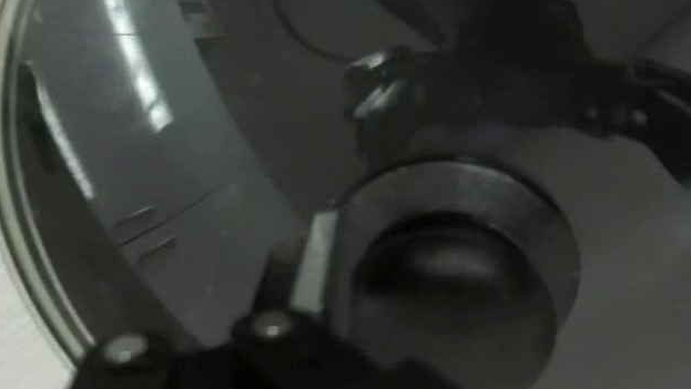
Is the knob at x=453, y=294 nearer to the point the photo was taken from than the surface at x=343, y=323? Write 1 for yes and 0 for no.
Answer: 0
